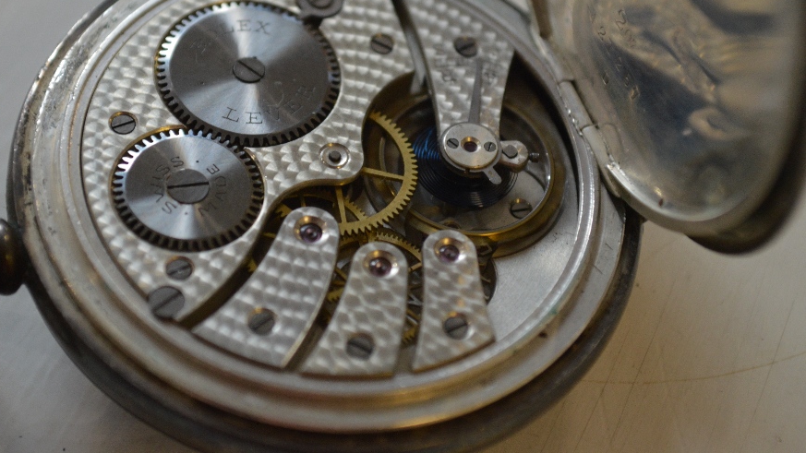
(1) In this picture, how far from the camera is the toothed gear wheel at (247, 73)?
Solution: roughly 0.11 metres
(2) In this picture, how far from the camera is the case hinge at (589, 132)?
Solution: roughly 0.10 metres
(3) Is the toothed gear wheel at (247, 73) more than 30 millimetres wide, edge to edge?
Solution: no
